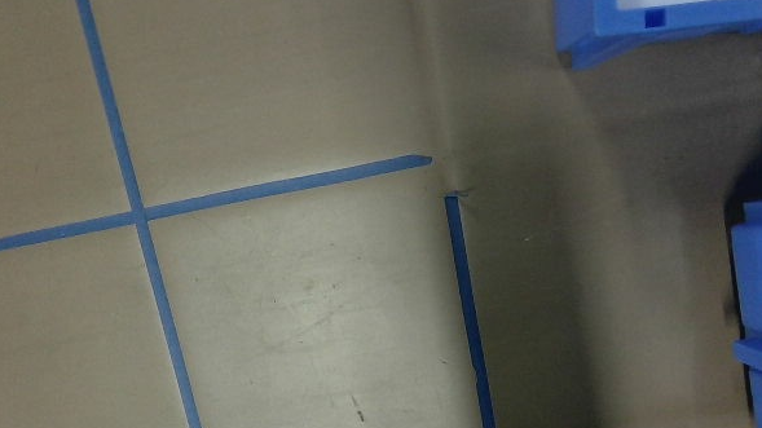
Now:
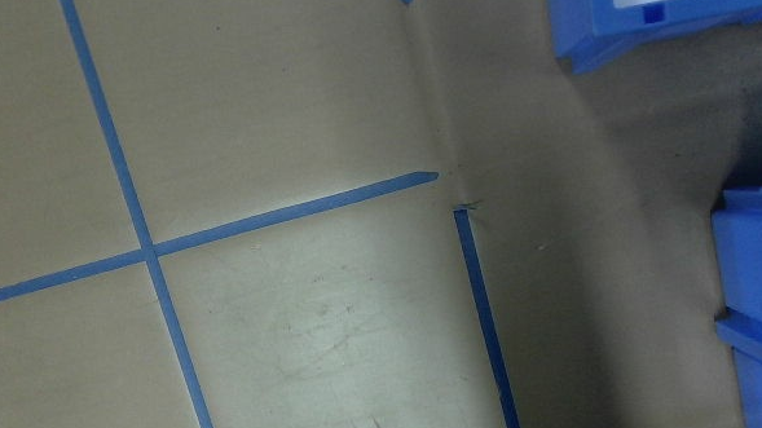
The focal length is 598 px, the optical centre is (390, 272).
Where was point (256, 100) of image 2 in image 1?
[256, 71]
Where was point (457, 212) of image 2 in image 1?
[448, 198]
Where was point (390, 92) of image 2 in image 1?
[390, 73]
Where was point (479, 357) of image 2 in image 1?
[459, 342]
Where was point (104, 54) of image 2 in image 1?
[104, 13]
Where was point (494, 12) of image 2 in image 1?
[500, 1]
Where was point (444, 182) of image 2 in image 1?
[436, 168]
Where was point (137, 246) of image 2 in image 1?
[128, 208]
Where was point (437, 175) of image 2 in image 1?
[431, 160]
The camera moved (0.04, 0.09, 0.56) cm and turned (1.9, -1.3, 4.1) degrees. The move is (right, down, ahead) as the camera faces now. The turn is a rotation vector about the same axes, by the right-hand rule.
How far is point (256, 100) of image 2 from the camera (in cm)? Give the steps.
Match in image 1: (256, 71)
Lens distortion: small
Without the rotation = (256, 71) rotated by (-1.9, 1.3, -4.1) degrees = (258, 103)
Shift in y = 103 - 100 = 3 px, too small to triangulate
Depth by eye ~ 44.2 cm
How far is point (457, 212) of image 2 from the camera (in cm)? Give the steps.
Match in image 1: (448, 198)
Lens distortion: small
Without the rotation = (448, 198) rotated by (-1.9, 1.3, -4.1) degrees = (457, 213)
Shift in y = 213 - 212 = 1 px, too small to triangulate
Depth by eye ~ 44.6 cm
